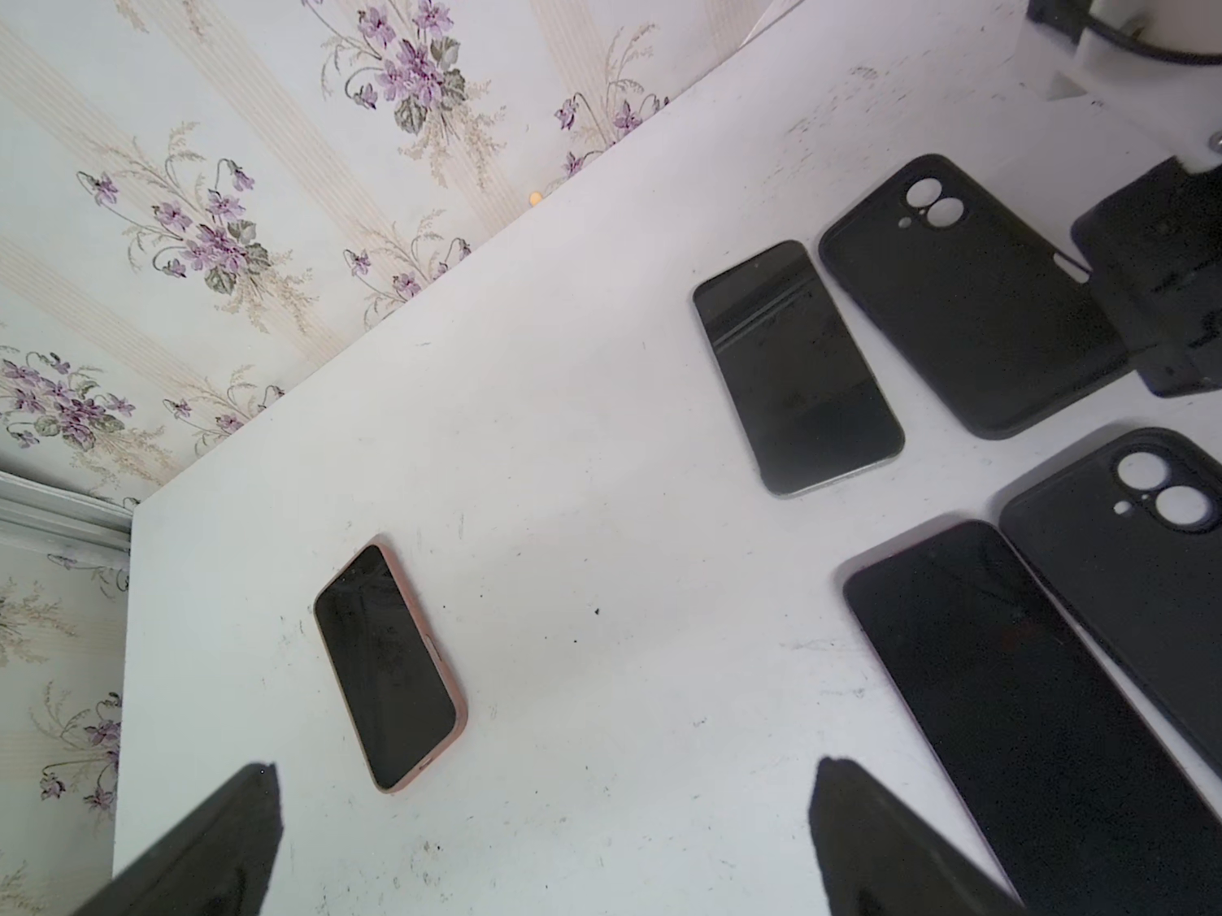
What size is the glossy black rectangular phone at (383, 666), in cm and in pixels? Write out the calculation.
Real size ≈ 14.6 cm
Opposite edges: (340, 572), (428, 761)
Size in the image = √((428 - 340)² + (761 - 572)²) = 208 px
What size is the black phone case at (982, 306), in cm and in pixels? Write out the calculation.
Real size ≈ 15.7 cm
Opposite edges: (879, 188), (1067, 404)
Size in the image = √((1067 - 879)² + (404 - 188)²) = 286 px
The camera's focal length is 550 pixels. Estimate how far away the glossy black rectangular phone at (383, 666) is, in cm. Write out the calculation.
Distance = focal length × real size / size in the image = 550 × 14.6 / 208 = 38.6 cm
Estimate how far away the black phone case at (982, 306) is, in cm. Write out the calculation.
Distance = focal length × real size / size in the image = 550 × 15.7 / 286 = 30.2 cm
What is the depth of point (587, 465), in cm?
36.3
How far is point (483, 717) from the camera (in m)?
0.34
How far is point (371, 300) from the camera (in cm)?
52.3
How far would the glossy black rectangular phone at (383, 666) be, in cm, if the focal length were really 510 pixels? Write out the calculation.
Distance = focal length × real size / size in the image = 510 × 14.6 / 208 = 35.8 cm
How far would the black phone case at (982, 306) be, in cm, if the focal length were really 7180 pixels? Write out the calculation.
Distance = focal length × real size / size in the image = 7180 × 15.7 / 286 = 394.1 cm
